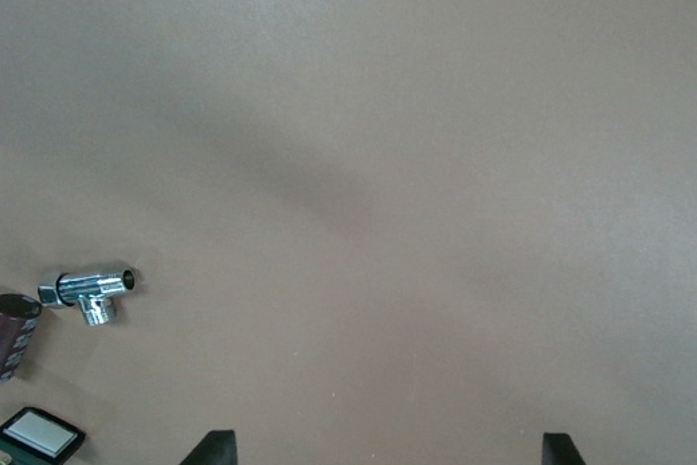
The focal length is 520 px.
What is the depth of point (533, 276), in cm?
37.0
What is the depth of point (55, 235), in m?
0.366
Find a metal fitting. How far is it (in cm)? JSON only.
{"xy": [93, 289], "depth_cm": 35.5}
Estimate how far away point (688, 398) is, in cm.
39.3
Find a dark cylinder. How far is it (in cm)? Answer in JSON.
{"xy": [12, 313], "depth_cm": 35.7}
